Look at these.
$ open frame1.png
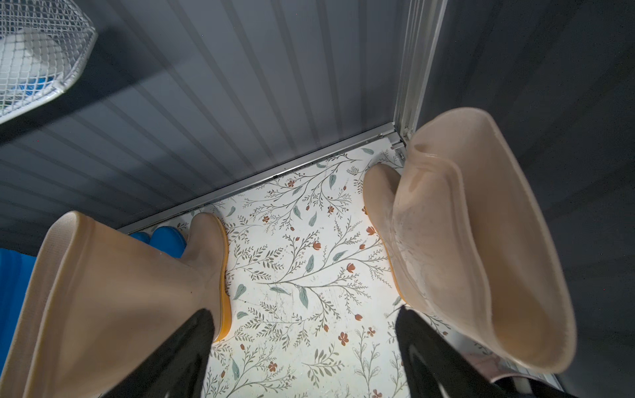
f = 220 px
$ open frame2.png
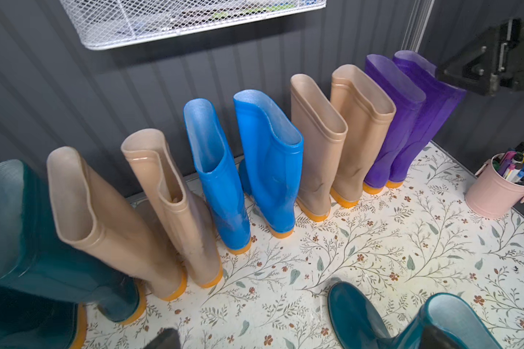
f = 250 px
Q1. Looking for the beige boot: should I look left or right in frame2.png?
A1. left

